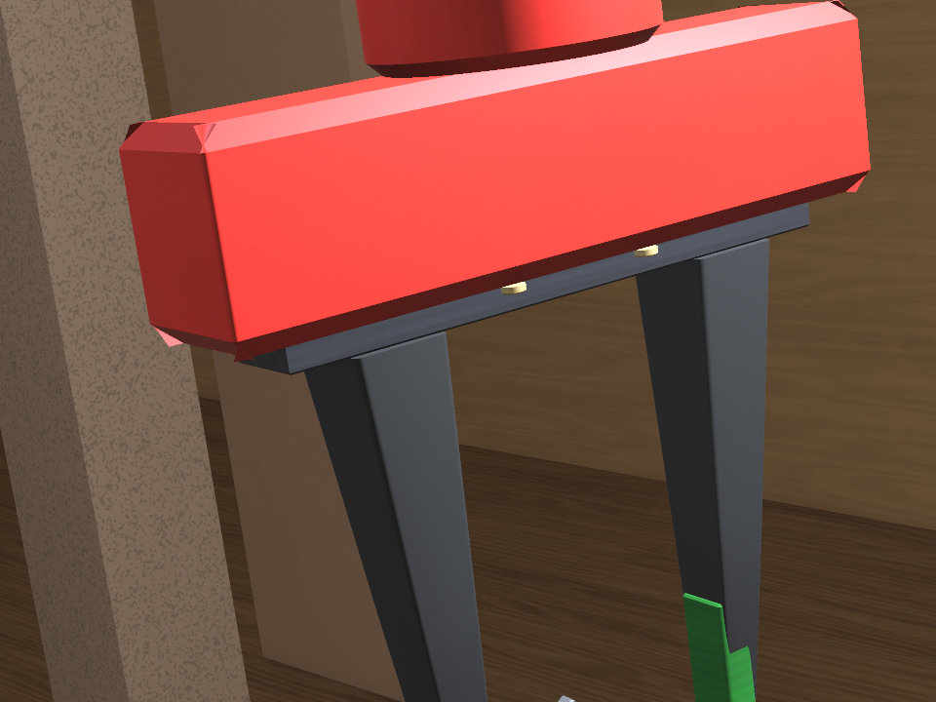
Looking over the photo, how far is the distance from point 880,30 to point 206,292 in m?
2.789

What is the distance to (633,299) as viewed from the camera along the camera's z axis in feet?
11.631

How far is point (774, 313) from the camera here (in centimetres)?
328.6

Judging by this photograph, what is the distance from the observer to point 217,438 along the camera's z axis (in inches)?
173.07

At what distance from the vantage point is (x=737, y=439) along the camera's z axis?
0.400 meters

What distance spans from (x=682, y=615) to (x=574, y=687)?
0.963 feet

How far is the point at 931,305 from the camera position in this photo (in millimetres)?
3027

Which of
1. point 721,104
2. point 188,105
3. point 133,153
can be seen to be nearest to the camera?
point 133,153

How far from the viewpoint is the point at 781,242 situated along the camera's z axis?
3234 mm

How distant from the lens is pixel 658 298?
399mm

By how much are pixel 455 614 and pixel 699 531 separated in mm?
71

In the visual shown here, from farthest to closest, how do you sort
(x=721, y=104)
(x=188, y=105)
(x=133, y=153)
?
(x=188, y=105) → (x=721, y=104) → (x=133, y=153)

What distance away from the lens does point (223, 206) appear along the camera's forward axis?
12.32 inches

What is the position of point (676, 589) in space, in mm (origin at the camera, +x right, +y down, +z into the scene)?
(342, 392, 3026)

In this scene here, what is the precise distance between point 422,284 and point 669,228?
6.1 cm

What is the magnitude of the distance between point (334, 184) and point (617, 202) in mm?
65

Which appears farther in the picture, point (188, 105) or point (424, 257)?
point (188, 105)

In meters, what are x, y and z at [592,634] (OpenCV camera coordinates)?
(0.195, 0.444, 2.884)

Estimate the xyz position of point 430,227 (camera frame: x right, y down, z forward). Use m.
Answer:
(-0.007, -0.023, 0.338)

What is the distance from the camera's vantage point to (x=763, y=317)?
15.70 inches

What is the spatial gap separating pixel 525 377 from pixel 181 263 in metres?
3.520
